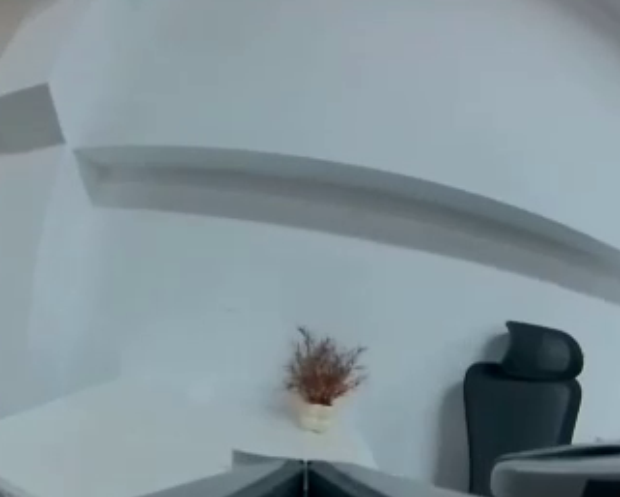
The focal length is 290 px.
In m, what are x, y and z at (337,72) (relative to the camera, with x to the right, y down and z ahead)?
(0.081, -0.548, 0.876)

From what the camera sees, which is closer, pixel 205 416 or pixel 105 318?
pixel 205 416

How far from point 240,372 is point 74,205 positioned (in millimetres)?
811

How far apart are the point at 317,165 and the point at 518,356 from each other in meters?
0.836

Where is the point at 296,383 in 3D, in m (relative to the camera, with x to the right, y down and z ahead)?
(-0.038, 0.365, 0.730)

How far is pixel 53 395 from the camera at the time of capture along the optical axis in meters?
0.723

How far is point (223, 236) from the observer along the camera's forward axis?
931mm

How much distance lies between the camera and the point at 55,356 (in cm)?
76.0

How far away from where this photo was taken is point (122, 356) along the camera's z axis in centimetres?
84.1

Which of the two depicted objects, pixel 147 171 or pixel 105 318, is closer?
pixel 105 318

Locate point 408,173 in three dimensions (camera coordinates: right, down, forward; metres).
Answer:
(0.272, -0.217, 0.807)

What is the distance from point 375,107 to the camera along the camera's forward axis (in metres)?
0.850

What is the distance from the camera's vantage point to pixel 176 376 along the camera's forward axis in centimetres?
82.9

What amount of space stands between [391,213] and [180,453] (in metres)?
0.893

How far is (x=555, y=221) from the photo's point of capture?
0.795m

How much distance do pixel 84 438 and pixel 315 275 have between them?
739mm

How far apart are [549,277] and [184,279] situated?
1.309 m

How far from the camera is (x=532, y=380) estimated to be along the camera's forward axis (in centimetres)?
74.8

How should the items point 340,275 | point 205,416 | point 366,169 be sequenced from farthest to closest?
1. point 340,275
2. point 366,169
3. point 205,416

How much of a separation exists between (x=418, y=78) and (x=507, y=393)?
103.6 centimetres

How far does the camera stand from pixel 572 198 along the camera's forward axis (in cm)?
81.3

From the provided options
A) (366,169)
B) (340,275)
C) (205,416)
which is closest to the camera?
(205,416)

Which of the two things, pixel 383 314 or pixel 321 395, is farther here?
pixel 383 314
